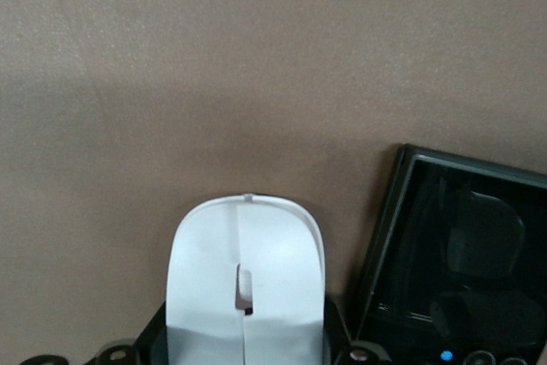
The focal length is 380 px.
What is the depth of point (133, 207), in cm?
14.0
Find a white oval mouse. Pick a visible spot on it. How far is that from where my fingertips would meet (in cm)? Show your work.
Where the fingertips would meet: pixel (248, 334), depth ≈ 16.4 cm
White oval mouse: pixel (246, 286), depth ≈ 12.8 cm
Ahead = object depth − fingertip depth = 12.8 − 16.4 = -3.6 cm
Right of the fingertips ≈ 0.2 cm
Down from the fingertips ≈ -3.1 cm
Total distance = √(ahead² + right² + down²) = √((-3.6)² + 0.2² + (-3.1)²) = 4.8 cm
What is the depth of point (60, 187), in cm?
13.8
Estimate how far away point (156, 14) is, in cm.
12.5
